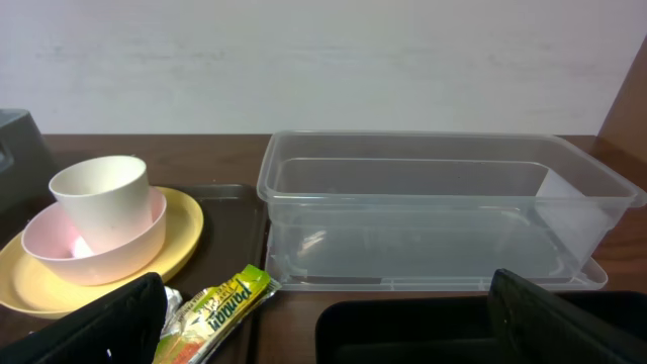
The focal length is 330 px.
Relative to the white cup, is the gripper positioned on the left or the right in this image? right
For avoiding the plate seen at (36,293), which lateral direction is correct for the gripper? right
On the screen, to get to the plate seen at (36,293), which vertical direction does the white cup need to take? down
